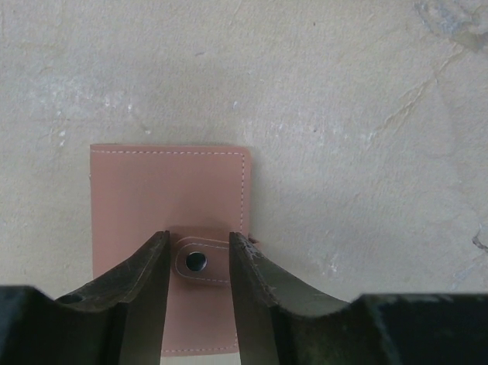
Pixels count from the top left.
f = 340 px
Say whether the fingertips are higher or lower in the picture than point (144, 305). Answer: Higher
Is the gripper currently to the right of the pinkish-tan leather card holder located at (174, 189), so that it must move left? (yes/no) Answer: Yes
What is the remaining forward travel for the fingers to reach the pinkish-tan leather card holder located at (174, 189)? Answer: Approximately 2.2 cm
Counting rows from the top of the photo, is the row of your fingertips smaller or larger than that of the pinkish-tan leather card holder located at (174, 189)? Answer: Larger
